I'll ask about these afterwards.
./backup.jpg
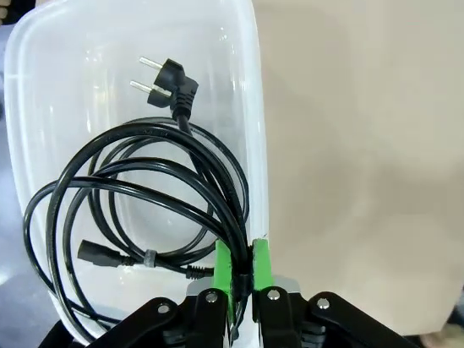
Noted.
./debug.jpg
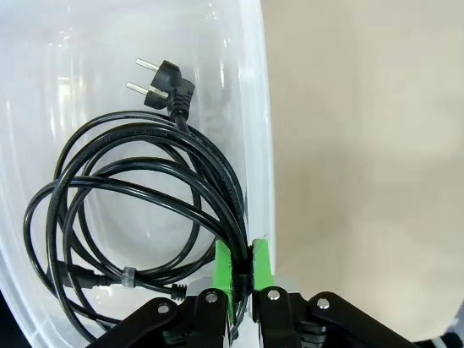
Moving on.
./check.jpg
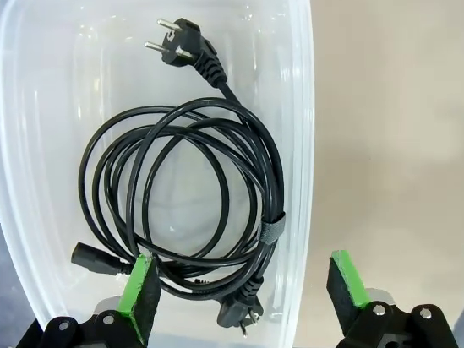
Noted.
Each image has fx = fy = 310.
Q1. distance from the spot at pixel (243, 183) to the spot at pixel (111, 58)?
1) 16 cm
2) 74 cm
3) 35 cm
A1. 1) 16 cm

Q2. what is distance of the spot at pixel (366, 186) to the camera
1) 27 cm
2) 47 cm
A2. 1) 27 cm

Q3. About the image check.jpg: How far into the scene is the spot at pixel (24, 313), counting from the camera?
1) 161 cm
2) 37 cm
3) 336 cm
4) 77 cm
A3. 1) 161 cm

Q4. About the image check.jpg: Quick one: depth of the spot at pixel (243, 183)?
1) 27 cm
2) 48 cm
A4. 1) 27 cm

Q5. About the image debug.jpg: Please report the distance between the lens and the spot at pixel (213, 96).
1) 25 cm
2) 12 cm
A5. 1) 25 cm

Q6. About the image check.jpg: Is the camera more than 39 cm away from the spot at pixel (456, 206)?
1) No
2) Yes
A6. 1) No

